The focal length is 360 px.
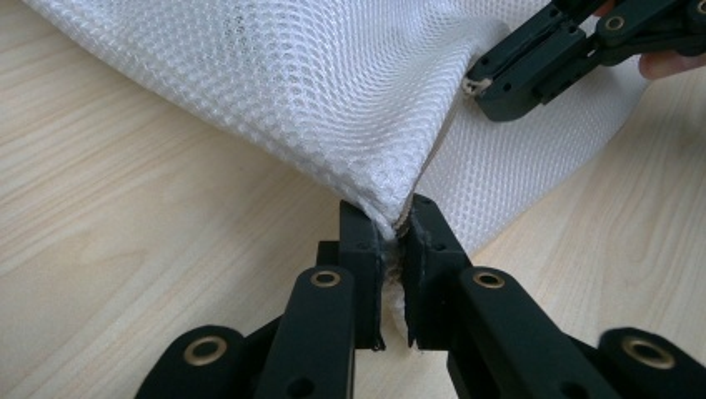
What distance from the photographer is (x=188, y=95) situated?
0.124 meters

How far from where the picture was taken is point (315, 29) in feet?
0.426

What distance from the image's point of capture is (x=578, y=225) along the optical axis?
0.600ft

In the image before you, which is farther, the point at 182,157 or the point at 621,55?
the point at 182,157

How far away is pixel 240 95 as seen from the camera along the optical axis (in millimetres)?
122

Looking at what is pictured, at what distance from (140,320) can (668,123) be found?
319 mm

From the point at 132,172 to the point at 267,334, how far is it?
0.126 meters

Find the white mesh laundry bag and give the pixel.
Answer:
[333,92]

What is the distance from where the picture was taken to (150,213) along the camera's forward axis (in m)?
0.149

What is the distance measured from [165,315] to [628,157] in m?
0.258

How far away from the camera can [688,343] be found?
16.1cm

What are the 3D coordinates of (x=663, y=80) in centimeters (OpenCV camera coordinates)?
(22.6, -8.6, 25.9)

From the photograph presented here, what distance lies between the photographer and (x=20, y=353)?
0.118 m

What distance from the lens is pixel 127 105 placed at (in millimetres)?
173

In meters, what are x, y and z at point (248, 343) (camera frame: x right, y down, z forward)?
(-0.017, 0.025, 0.061)

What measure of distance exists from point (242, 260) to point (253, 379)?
9.0 centimetres

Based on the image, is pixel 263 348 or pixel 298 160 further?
pixel 298 160

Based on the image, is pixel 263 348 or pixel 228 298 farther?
pixel 228 298
